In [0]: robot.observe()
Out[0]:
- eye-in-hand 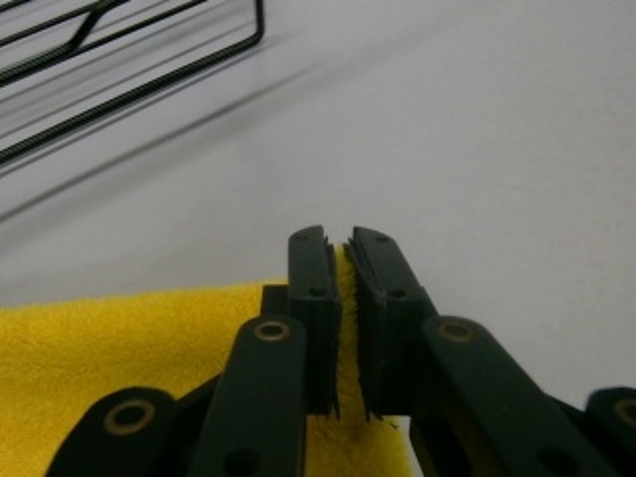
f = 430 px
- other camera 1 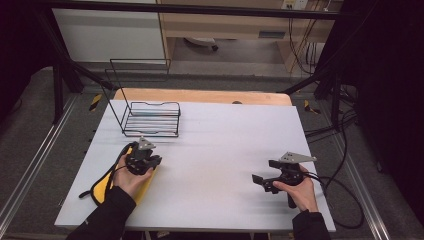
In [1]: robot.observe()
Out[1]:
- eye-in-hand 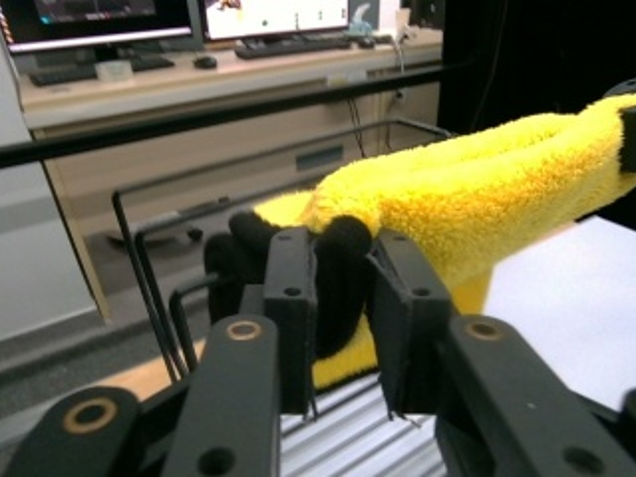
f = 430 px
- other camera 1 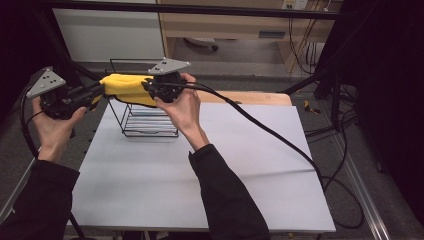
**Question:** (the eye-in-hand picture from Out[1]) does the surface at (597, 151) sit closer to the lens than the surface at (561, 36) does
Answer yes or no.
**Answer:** yes

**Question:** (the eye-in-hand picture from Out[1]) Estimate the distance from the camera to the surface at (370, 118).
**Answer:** 168.5 cm

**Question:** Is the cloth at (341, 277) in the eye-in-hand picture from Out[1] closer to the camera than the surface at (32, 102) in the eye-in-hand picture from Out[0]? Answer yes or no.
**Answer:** yes

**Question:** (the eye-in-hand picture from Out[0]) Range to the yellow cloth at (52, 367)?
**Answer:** 10.8 cm

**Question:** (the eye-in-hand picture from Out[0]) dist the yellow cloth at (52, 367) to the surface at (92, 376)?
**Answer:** 1.0 cm

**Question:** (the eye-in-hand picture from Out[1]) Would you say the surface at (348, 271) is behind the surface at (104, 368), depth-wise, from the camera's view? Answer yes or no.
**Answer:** no

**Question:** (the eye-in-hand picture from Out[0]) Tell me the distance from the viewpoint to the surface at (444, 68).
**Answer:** 19.4 cm

